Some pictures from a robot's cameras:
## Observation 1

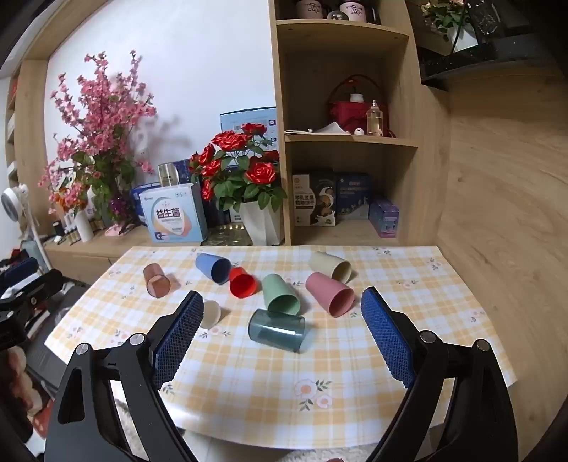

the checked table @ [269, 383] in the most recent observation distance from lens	0.314m
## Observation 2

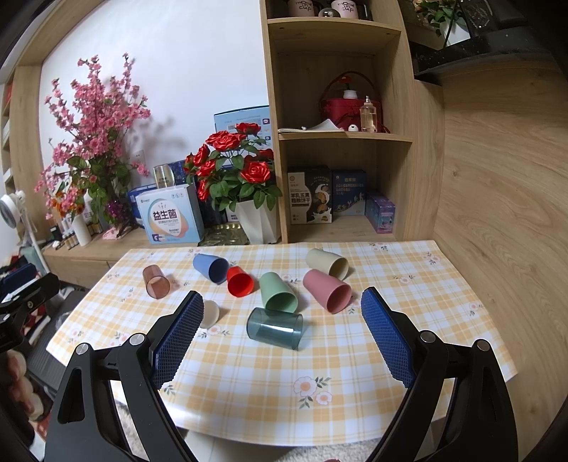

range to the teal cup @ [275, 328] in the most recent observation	0.359m
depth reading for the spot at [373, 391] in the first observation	0.274m
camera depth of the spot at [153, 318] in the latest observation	0.454m
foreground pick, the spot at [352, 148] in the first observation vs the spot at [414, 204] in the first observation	The spot at [414, 204] in the first observation
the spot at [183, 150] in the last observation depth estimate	0.970m
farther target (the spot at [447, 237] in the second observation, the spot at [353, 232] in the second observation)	The spot at [353, 232] in the second observation
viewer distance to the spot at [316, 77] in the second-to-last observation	0.733m
